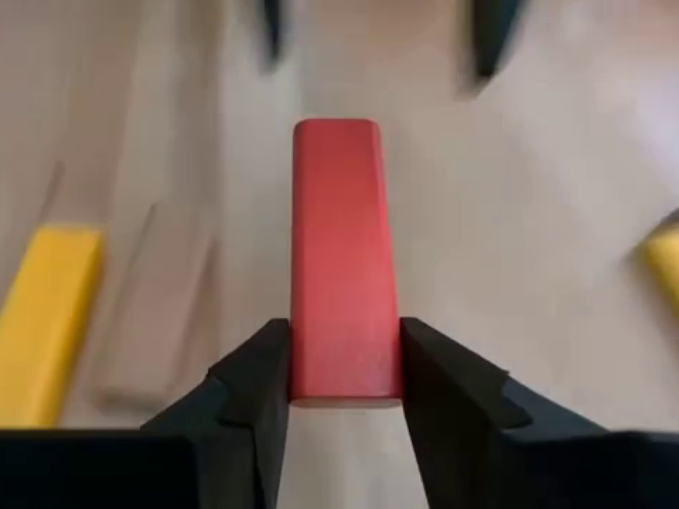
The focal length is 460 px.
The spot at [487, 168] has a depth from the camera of 23 centimeters.
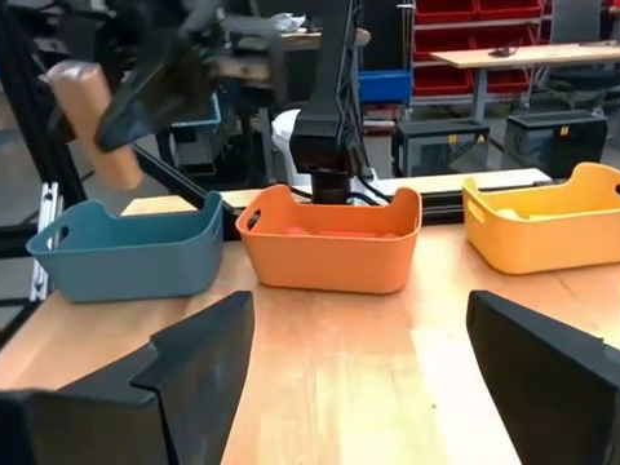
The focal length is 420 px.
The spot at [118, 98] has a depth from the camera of 24 centimeters.
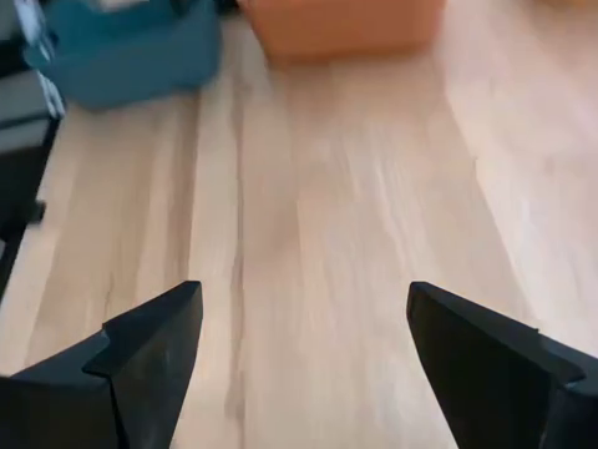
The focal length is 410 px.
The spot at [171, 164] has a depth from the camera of 39 centimeters.
